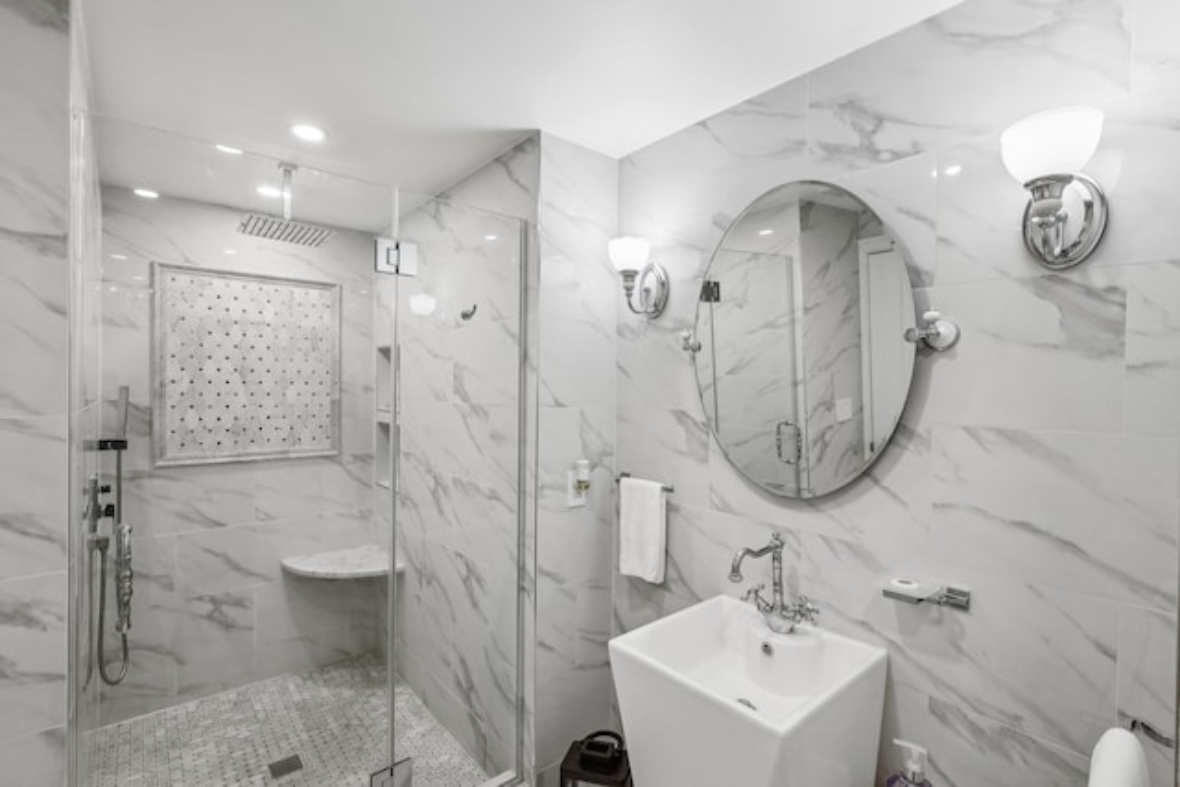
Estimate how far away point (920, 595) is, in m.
1.404
